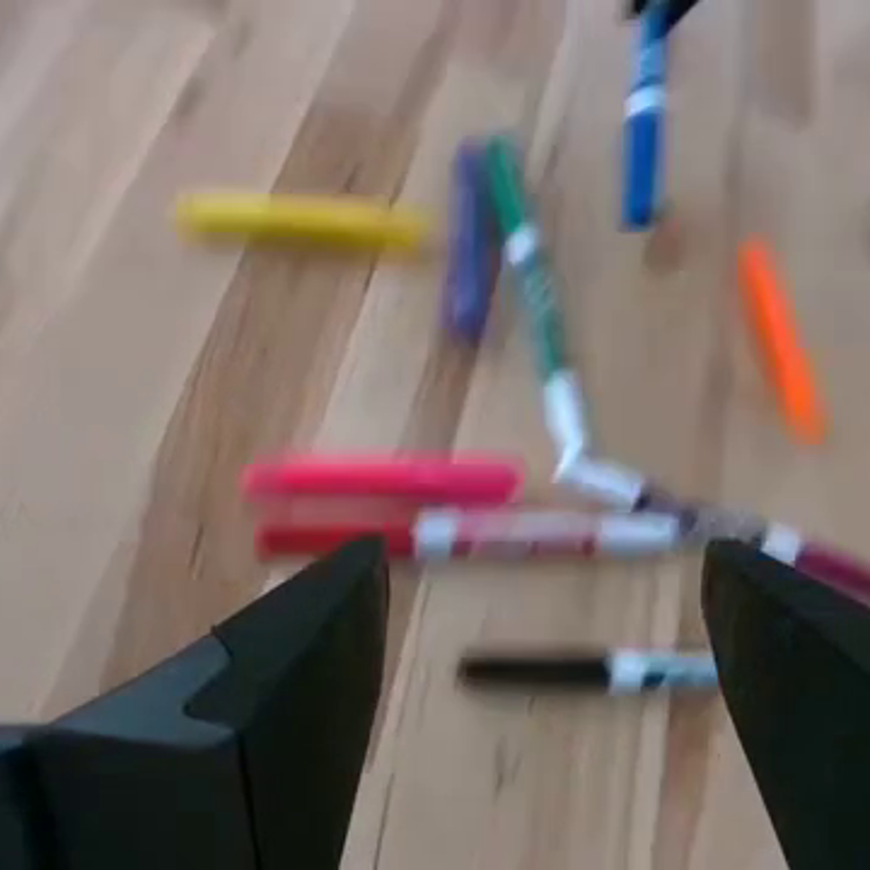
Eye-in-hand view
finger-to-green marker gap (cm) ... 21.0
